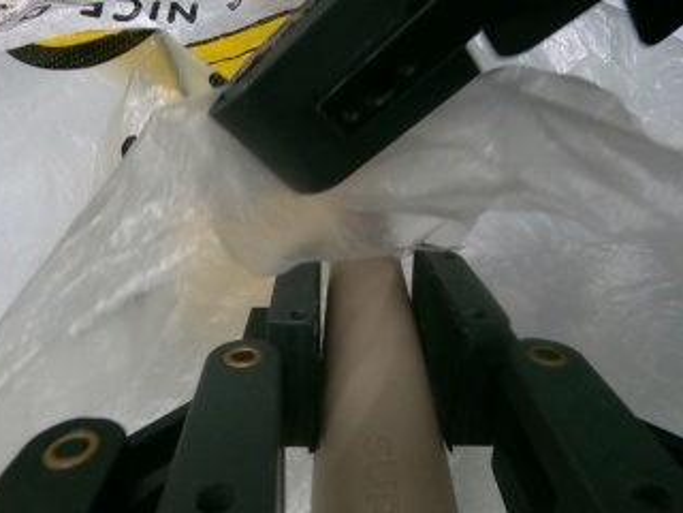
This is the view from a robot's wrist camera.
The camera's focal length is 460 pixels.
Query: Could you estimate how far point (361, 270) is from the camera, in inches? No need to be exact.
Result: 4 in
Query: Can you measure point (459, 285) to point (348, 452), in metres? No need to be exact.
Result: 0.04 m
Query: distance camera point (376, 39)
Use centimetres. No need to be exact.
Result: 7 cm
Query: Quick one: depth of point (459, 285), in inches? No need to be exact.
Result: 3 in
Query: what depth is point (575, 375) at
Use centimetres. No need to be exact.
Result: 7 cm
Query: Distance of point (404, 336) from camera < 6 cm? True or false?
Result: False
